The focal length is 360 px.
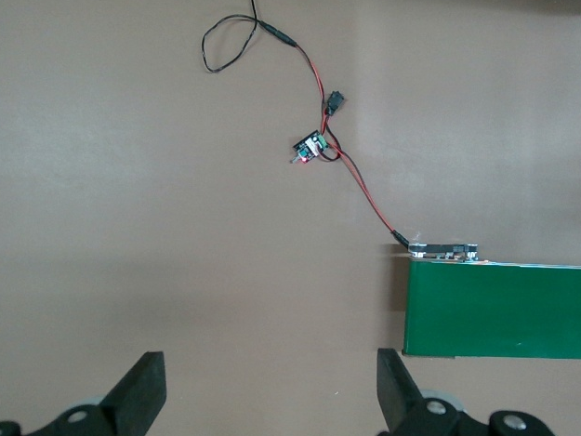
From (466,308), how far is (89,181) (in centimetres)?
64.4

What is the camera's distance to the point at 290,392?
0.627m

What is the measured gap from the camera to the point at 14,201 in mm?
600

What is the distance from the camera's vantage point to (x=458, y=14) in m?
0.602

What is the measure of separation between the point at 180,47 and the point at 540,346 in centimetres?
75.4

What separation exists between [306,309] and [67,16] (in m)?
0.621

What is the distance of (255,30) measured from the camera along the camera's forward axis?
0.595m

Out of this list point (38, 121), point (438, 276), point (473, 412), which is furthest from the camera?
point (473, 412)

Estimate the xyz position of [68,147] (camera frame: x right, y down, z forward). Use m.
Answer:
(-0.368, -0.117, 0.599)

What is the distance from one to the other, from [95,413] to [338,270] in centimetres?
53.4

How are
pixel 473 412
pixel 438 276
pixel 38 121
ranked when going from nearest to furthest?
1. pixel 438 276
2. pixel 38 121
3. pixel 473 412

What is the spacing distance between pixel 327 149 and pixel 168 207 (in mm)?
285

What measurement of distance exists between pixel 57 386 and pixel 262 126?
567mm

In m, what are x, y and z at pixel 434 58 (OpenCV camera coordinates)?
(0.244, -0.270, 0.604)

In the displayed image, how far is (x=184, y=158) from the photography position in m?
0.604

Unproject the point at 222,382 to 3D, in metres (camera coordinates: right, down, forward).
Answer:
(-0.118, 0.287, 0.624)

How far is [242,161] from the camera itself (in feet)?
1.990

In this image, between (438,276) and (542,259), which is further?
(542,259)

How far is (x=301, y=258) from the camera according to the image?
61.7cm

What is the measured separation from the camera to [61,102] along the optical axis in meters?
0.594

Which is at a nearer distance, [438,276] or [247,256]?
[438,276]

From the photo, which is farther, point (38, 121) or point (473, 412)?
point (473, 412)

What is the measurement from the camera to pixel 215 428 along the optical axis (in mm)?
627
